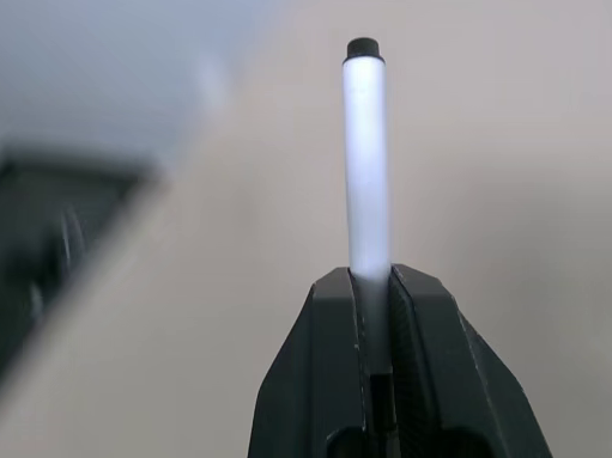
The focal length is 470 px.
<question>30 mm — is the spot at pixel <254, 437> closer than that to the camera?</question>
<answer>no</answer>
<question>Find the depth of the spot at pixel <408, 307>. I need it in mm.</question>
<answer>approx. 72 mm</answer>
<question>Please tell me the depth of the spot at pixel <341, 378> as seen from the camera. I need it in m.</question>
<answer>approx. 0.061 m</answer>
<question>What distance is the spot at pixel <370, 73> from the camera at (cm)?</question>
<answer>approx. 9.0 cm</answer>
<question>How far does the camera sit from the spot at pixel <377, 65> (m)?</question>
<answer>approx. 0.091 m</answer>
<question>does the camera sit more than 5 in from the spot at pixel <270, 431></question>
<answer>no</answer>
